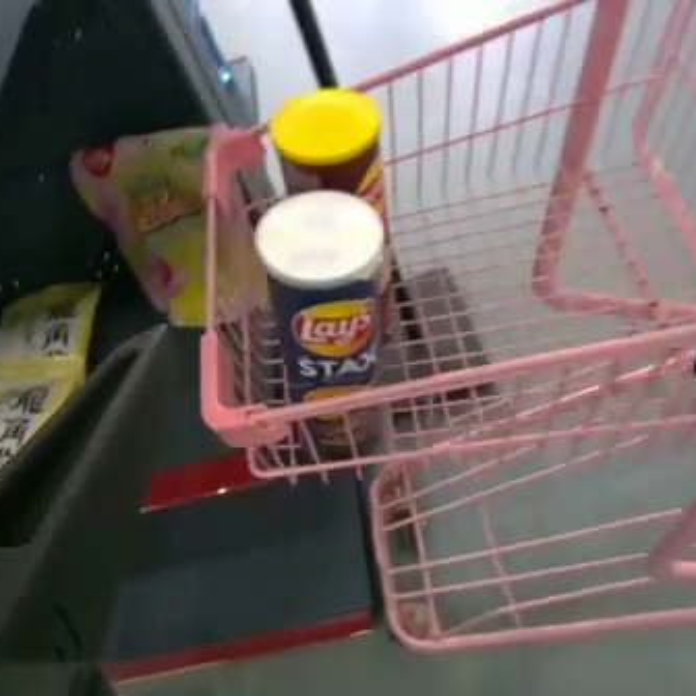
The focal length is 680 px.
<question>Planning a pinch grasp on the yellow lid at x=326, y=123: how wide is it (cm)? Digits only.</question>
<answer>7.0</answer>
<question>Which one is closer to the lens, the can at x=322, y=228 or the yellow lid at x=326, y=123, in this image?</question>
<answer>can</answer>
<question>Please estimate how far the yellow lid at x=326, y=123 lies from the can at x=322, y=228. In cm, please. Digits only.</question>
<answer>10.1</answer>
